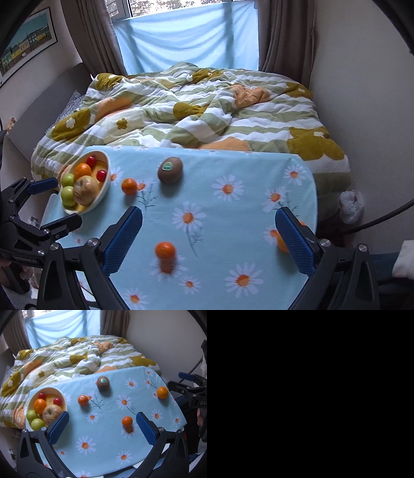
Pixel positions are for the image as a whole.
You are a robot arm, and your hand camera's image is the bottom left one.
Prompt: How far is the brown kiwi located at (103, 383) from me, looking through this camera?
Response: roughly 290 millimetres

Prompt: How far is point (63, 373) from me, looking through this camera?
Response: roughly 581 millimetres

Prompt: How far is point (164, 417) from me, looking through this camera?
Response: roughly 255 millimetres

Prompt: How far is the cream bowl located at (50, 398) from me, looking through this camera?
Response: roughly 272 millimetres

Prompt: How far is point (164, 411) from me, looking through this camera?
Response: roughly 269 millimetres

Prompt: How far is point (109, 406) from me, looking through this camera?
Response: roughly 280 millimetres

